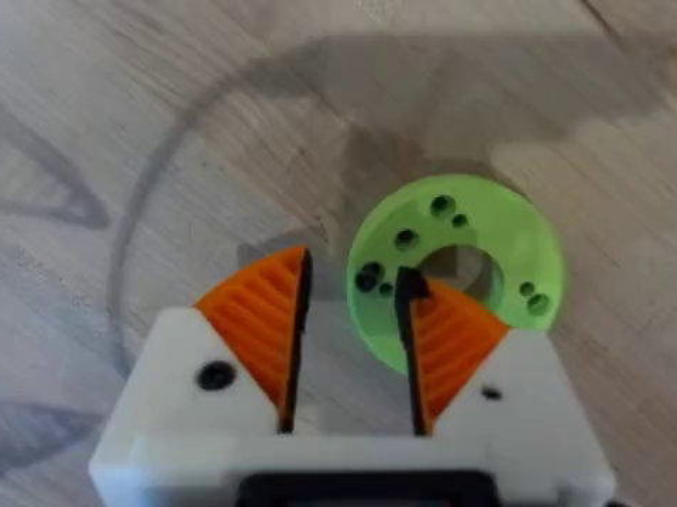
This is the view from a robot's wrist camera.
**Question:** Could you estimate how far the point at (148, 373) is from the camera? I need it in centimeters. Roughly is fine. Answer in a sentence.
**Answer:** The point at (148, 373) sits 14 cm from the camera.

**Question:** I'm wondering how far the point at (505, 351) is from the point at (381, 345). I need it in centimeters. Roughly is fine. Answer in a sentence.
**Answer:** Measured point to point, the point at (381, 345) and the point at (505, 351) are 7 cm apart.

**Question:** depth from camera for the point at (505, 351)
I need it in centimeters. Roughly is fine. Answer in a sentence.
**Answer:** The point at (505, 351) is at a depth of 16 cm.

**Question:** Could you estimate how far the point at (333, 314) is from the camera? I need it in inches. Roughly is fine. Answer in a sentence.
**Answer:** In camera coordinates, the point at (333, 314) has a depth of 9 in.

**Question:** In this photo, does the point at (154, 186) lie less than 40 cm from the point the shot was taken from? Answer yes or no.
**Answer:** yes

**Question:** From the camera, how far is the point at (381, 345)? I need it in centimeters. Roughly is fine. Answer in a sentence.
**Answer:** Seen from the camera, the point at (381, 345) lies at a depth of 23 cm.

